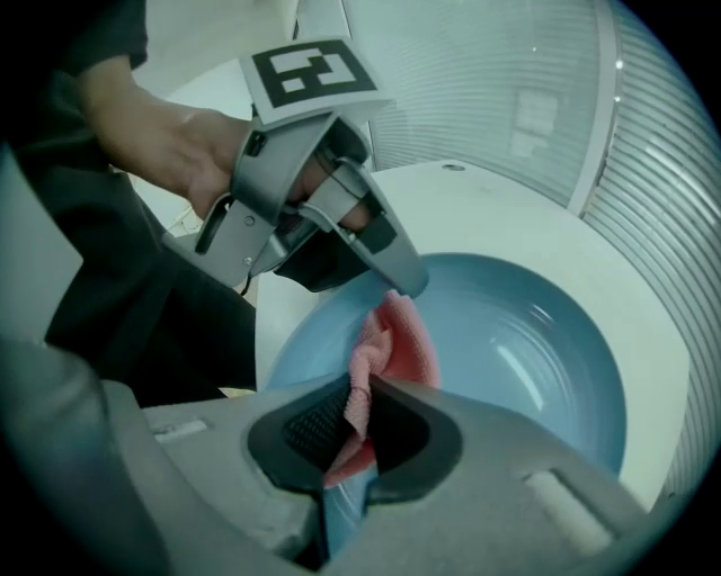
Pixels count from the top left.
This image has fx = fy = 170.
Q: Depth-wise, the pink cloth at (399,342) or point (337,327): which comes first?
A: pink cloth at (399,342)
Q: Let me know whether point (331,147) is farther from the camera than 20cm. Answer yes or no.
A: No
